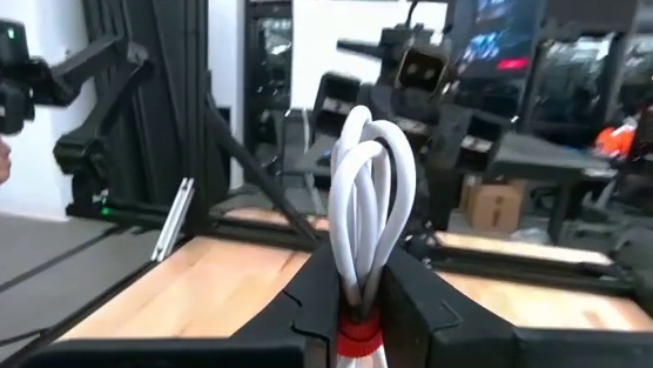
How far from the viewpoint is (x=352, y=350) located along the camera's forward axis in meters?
0.094

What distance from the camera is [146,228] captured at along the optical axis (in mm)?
724

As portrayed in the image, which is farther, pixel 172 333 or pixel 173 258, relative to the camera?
pixel 173 258

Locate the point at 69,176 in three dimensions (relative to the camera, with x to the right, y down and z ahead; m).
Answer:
(-0.511, -0.014, 0.742)

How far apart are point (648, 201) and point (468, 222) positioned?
123.8cm

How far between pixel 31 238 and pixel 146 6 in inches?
99.85

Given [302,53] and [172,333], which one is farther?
[302,53]

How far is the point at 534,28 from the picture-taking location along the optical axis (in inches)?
36.63

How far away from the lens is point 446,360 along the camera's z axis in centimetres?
5.7

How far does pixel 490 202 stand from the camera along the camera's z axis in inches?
122.98

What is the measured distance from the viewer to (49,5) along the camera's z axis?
2.361 metres

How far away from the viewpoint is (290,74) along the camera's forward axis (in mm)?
3622

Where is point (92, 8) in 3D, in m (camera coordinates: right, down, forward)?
(-1.519, -1.133, 2.434)

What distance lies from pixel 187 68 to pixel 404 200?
0.626m

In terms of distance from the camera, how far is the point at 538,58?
1298 millimetres

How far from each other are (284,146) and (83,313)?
10.318ft

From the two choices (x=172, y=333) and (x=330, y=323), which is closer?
(x=330, y=323)

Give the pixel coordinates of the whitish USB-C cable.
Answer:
(369, 198)
